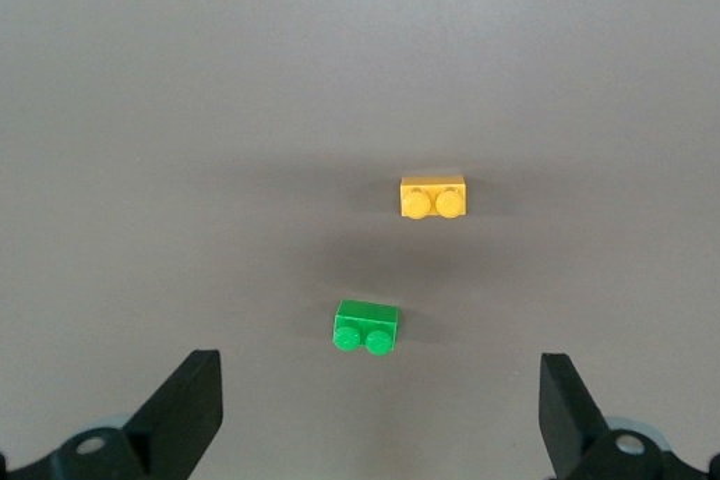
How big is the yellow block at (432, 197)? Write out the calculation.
Physical size ≈ 6.1 cm
Edges: (401, 197), (465, 197)
Size in pixels = 465 - 401 = 64 px
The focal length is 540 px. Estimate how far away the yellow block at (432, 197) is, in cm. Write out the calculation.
Depth = focal length × physical size / size in pixels = 540 × 6.1 / 64 = 51.5 cm
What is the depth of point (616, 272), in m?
0.567
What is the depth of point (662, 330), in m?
0.579
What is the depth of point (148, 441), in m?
0.116
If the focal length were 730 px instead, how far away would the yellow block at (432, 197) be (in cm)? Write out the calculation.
Depth = focal length × physical size / size in pixels = 730 × 6.1 / 64 = 69.6 cm
